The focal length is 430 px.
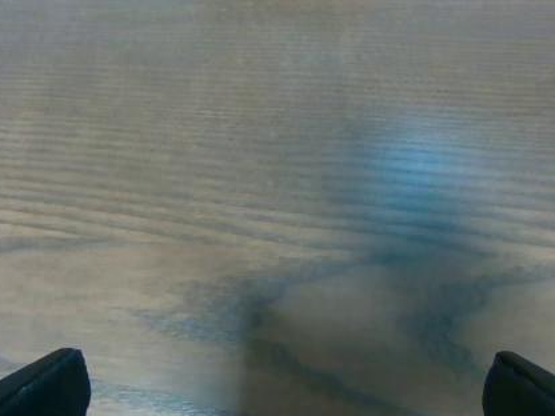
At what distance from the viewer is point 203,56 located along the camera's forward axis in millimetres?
273

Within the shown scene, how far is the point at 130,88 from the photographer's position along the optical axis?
0.873ft

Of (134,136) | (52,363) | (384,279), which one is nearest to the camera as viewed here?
(52,363)

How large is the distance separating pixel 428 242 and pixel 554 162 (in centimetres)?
8.1

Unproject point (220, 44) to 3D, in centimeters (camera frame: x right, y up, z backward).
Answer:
(-3.6, 10.3, -27.6)

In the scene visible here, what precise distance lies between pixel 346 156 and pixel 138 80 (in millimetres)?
138

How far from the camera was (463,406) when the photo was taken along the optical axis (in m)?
0.176

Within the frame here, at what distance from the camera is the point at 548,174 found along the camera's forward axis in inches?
8.58

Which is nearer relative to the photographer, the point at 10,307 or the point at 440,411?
the point at 440,411

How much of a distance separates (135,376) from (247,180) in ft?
0.359

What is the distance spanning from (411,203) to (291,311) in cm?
8.1

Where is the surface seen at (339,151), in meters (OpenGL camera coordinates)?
(0.033, 0.030, -0.234)

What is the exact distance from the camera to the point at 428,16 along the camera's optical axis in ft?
0.892

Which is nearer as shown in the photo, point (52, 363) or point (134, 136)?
point (52, 363)

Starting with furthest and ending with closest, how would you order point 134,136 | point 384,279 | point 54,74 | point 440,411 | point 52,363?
1. point 54,74
2. point 134,136
3. point 384,279
4. point 440,411
5. point 52,363

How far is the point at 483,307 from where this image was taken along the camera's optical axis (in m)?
0.192

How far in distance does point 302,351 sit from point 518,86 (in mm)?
190

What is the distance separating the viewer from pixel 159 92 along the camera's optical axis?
10.35 inches

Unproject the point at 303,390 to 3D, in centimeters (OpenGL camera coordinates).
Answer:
(1.1, -7.8, -18.4)

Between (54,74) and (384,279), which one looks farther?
(54,74)

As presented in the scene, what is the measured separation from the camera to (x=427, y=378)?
18.2 centimetres

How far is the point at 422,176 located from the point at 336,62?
90mm

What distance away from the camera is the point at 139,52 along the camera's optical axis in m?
0.279
